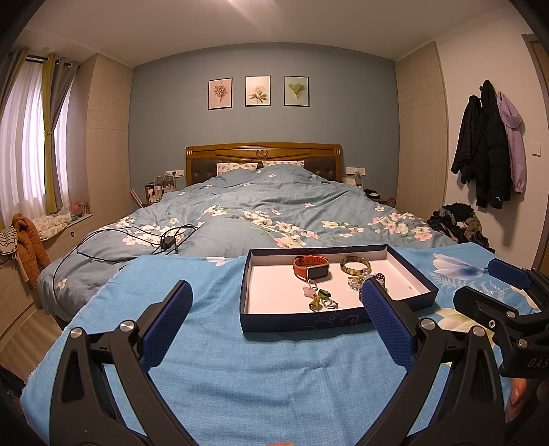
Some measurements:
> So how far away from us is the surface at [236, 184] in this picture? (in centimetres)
191
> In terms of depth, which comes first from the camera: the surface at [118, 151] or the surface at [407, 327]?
surface at [407, 327]
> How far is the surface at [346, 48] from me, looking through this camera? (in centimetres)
188
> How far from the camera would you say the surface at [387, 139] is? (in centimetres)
228
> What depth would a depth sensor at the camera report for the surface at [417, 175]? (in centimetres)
200
